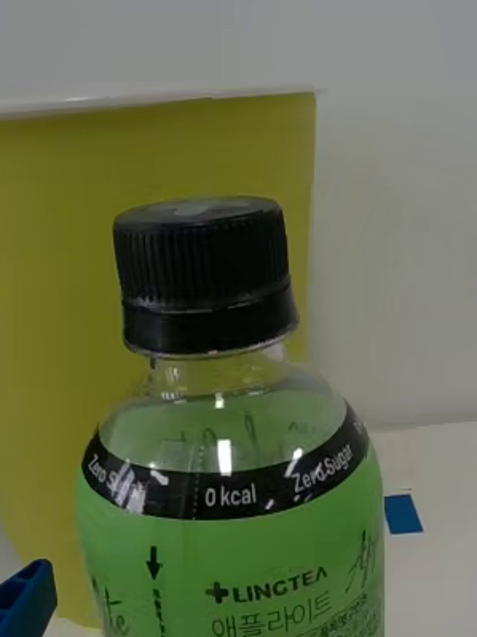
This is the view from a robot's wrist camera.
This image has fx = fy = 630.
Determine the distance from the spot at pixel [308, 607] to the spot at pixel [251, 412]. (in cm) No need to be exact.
Looks like 4 cm.

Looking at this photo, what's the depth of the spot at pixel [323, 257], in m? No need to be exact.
0.42 m from the camera.

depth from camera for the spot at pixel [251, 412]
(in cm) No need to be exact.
Looks like 11 cm.

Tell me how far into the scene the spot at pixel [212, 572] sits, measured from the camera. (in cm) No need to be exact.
The camera is 10 cm from the spot at pixel [212, 572].

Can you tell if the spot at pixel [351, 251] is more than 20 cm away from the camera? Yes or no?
yes

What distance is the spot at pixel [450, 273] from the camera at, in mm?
Looks like 425 mm.

